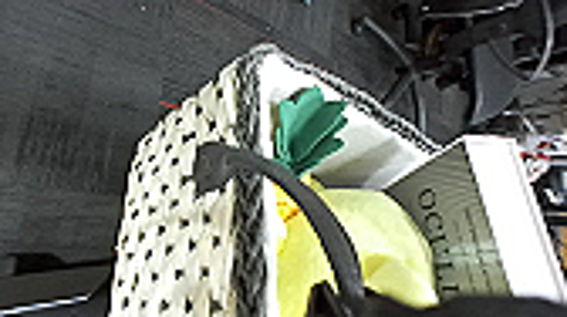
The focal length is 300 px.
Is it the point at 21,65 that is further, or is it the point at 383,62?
the point at 383,62

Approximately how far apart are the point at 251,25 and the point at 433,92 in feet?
4.548

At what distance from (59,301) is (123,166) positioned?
36.1 cm

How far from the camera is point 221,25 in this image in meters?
0.916

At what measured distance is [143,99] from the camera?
2.497 ft

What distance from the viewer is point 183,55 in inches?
32.88

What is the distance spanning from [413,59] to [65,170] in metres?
1.379

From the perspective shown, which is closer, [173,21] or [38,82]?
[38,82]

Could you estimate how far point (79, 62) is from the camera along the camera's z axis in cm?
67.6

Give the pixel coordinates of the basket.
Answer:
[180, 227]

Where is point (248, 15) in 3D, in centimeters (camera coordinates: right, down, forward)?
(-10.2, -49.3, 97.9)

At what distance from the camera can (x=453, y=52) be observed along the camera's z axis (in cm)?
100.2

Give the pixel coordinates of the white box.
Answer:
[477, 224]

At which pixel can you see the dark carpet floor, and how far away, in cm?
(86, 102), 68.1 cm

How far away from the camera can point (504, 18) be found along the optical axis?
88.8 cm

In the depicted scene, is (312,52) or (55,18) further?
(312,52)

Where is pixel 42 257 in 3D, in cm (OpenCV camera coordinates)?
(-49.0, 18.8, 62.0)

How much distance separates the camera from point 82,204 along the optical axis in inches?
26.38

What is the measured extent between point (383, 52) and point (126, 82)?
47.29 inches

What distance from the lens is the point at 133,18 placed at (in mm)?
754
